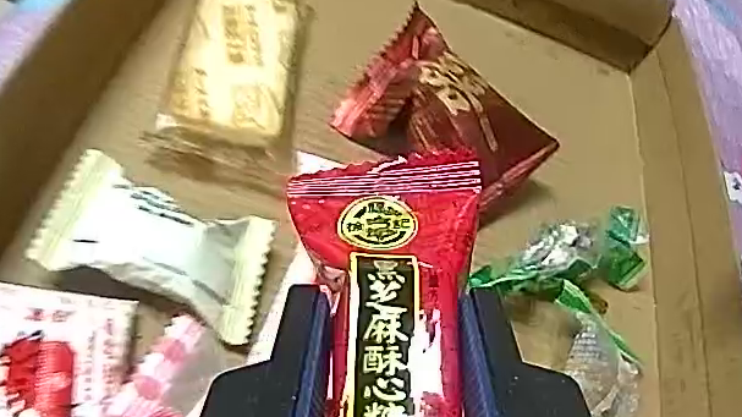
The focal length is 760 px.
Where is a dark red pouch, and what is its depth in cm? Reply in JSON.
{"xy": [455, 111], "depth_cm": 22.6}
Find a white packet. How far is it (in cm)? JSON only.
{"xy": [155, 246], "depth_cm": 17.5}
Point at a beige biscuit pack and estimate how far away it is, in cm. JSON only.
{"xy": [235, 62], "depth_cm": 23.7}
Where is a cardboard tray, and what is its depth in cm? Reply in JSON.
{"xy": [671, 118], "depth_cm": 28.1}
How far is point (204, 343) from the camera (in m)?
0.17
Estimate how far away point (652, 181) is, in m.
0.28
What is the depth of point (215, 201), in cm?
21.2
